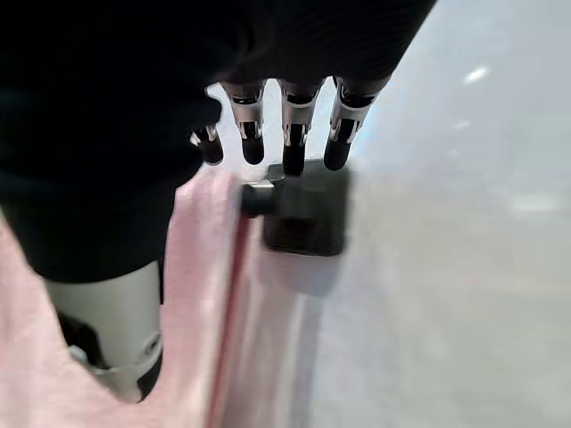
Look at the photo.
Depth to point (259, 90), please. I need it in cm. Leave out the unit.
13.9

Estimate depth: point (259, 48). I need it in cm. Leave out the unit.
7.2

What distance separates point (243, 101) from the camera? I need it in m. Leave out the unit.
0.142

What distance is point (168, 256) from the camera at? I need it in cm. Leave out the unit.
21.4

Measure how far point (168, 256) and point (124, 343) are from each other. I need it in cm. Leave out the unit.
14.9

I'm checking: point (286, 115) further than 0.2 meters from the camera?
no

